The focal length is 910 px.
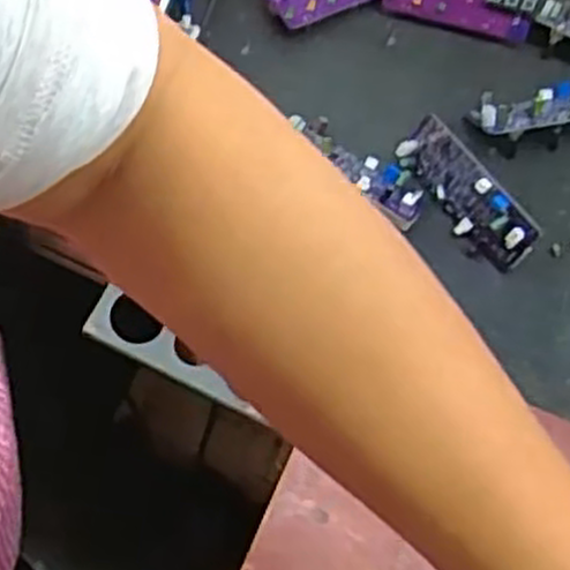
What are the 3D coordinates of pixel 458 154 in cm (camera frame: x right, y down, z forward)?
(11.9, -9.2, 64.1)

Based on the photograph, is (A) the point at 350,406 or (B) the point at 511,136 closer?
(A) the point at 350,406

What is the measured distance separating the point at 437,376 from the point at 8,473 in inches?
15.93

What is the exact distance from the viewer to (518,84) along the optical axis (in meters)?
0.723

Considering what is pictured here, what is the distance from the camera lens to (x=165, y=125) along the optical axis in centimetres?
26.9

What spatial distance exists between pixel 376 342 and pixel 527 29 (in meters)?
0.518

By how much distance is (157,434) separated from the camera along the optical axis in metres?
1.175

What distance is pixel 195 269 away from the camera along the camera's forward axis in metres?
0.284

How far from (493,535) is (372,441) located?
0.042 m

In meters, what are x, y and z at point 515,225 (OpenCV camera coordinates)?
(0.151, -0.041, 0.618)

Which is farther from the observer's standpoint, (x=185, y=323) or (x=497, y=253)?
(x=497, y=253)

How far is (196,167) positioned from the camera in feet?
0.891

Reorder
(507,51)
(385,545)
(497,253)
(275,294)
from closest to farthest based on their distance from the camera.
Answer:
(275,294)
(385,545)
(497,253)
(507,51)

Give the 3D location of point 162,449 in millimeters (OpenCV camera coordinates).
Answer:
(-159, 208, 1178)

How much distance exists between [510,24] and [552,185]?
0.444 ft

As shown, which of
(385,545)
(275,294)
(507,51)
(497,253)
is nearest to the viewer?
(275,294)

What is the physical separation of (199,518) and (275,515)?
0.621 meters

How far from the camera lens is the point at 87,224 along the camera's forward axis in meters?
0.297

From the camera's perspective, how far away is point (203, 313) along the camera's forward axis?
0.960 ft

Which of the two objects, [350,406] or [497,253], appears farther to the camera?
[497,253]

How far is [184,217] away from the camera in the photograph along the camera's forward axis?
0.910 feet

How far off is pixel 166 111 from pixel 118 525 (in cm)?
94.0

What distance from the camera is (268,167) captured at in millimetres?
275
